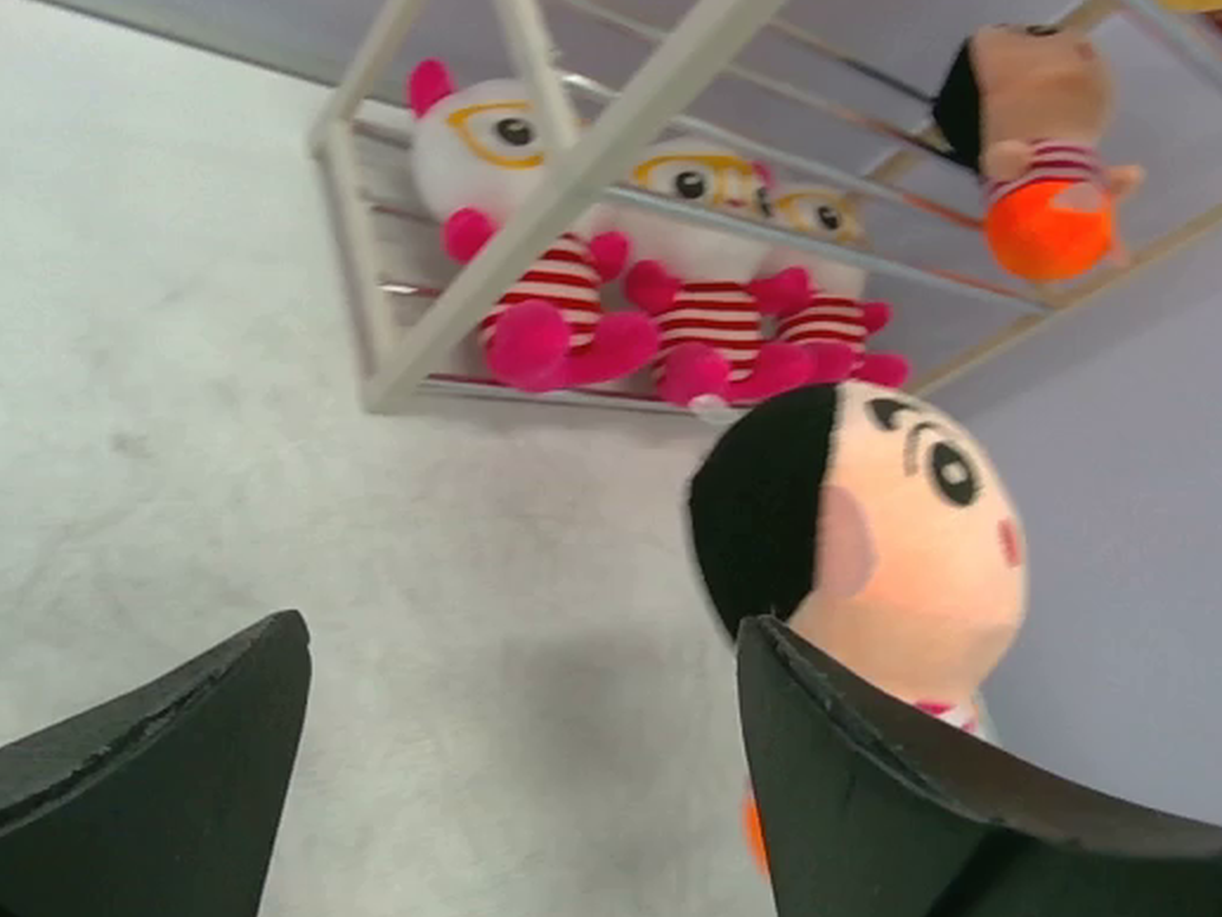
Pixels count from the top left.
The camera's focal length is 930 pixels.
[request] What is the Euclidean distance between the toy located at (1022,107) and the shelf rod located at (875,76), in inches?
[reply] 3.8 inches.
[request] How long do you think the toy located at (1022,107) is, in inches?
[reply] 6.6 inches.
